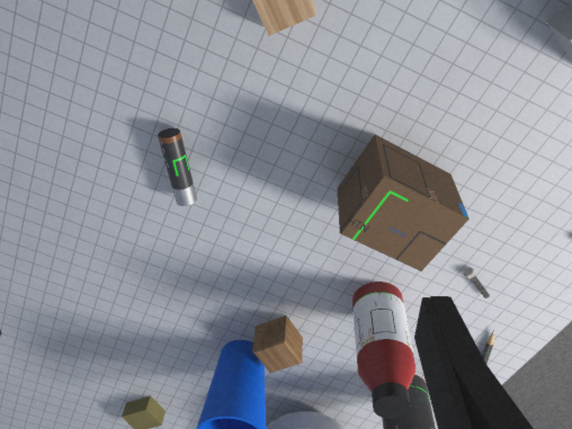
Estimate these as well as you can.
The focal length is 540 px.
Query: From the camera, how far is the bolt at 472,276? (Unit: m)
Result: about 0.499 m
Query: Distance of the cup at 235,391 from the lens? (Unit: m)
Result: about 0.513 m
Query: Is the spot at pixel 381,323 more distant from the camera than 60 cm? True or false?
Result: false
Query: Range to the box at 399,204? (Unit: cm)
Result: about 38.9 cm
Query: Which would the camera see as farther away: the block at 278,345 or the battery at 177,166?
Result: the block
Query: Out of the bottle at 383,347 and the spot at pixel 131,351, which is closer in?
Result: the bottle at 383,347
